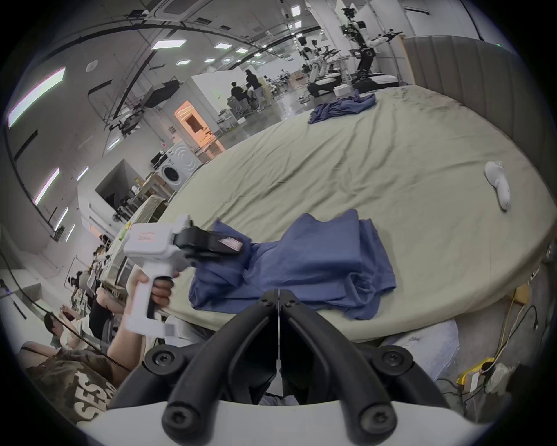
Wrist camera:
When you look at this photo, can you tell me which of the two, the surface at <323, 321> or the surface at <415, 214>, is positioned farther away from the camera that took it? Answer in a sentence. The surface at <415, 214> is the more distant one.
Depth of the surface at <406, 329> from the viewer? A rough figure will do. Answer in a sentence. The surface at <406, 329> sits about 15 cm away.
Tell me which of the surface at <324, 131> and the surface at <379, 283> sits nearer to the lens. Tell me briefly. The surface at <379, 283>.
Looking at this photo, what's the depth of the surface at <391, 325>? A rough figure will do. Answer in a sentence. The surface at <391, 325> sits about 16 cm away.
